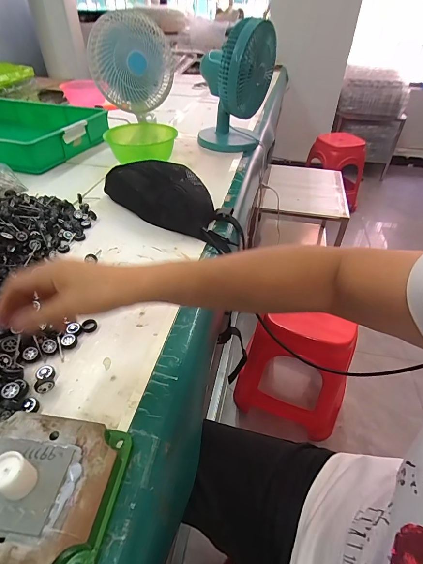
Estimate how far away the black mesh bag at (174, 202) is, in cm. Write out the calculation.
Edges: (106, 174), (244, 233)
Physical size ~ 30.8 cm
Size in pixels = sqrt((244 - 106)**2 + (233 - 174)**2) = 150 px
Focal length ~ 310 px
Distance from the camera = focal length * physical size / size in pixels = 310 * 30.8 / 150 = 63.7 cm
